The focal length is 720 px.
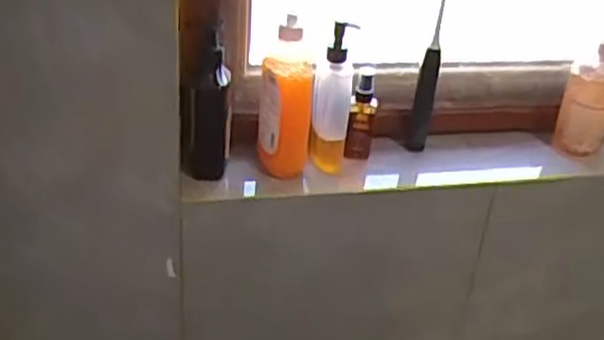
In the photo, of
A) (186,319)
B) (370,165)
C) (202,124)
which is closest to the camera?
(202,124)

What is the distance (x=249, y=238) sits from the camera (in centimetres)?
109.8

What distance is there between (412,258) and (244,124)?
35.5cm

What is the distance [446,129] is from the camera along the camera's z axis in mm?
1147

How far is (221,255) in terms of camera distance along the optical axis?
111.4 cm

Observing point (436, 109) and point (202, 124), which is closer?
point (202, 124)

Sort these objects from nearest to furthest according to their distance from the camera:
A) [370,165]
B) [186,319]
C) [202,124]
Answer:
1. [202,124]
2. [370,165]
3. [186,319]

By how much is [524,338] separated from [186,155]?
0.734 metres

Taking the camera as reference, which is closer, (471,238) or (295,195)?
(295,195)

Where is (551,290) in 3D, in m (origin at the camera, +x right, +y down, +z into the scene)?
(0.427, 0.205, 1.223)

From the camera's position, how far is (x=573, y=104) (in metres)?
1.099

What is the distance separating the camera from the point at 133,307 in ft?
3.624

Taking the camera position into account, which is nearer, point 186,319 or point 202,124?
point 202,124

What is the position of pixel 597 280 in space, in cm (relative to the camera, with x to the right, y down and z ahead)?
(50.1, 18.8, 121.2)

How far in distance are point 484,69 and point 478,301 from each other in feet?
1.302

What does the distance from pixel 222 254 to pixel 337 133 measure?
10.75 inches

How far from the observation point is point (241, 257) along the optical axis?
112.6 cm

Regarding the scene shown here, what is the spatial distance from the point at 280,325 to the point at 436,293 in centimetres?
27.3

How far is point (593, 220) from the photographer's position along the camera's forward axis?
111.7cm

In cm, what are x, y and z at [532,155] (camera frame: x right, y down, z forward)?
(37.6, -2.3, 117.4)

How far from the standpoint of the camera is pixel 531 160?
1.186 m

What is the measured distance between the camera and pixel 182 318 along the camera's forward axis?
1.167 metres

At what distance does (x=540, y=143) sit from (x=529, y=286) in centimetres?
24.6
